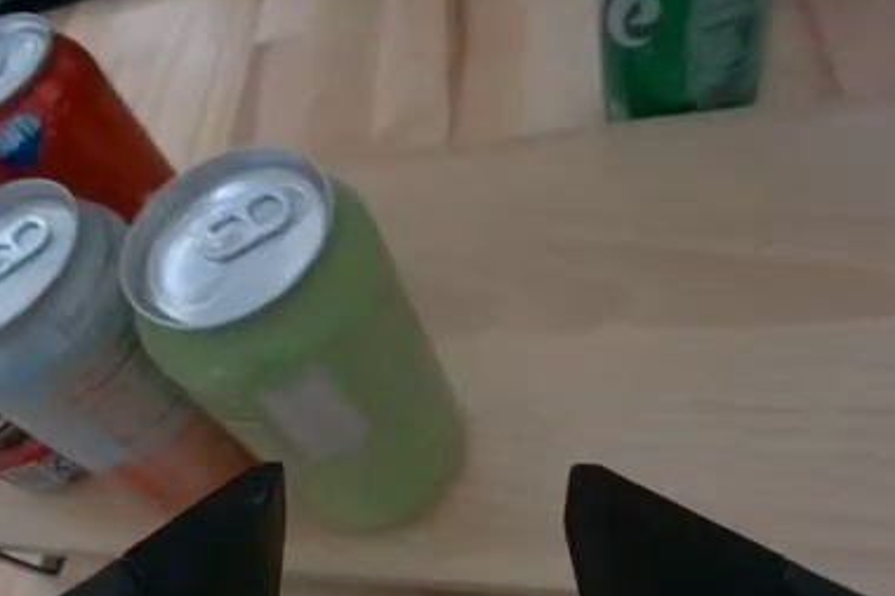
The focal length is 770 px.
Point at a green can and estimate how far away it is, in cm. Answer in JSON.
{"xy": [281, 330], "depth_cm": 16.7}
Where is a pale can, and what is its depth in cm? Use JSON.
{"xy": [15, 305], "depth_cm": 18.4}
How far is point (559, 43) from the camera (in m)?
0.41
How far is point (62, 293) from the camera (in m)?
0.19
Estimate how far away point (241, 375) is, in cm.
17.3
